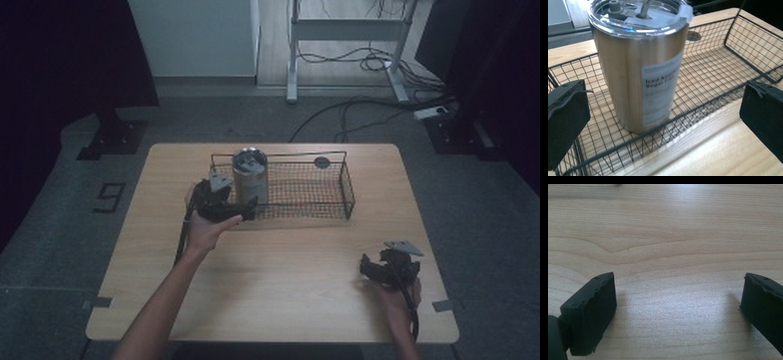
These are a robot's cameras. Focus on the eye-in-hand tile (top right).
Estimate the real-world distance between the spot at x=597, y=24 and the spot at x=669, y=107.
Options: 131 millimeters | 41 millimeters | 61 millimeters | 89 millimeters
131 millimeters
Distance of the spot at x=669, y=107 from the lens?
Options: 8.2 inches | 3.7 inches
8.2 inches
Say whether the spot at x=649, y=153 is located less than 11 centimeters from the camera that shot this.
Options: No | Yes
No
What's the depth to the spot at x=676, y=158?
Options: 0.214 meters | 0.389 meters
0.214 meters
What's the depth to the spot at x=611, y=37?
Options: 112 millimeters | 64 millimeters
112 millimeters
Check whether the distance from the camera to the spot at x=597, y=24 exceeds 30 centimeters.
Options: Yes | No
No
